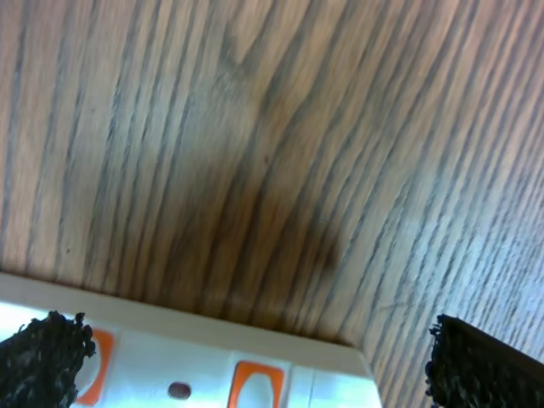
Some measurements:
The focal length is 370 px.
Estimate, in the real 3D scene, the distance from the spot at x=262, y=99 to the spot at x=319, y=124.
That's roughly 20 mm.
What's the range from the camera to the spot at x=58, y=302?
The spot at x=58, y=302 sits about 117 mm away.
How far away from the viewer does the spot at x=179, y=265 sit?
129 mm or so.
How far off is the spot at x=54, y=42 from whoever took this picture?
Maybe 113 mm.
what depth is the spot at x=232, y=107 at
119 mm from the camera.
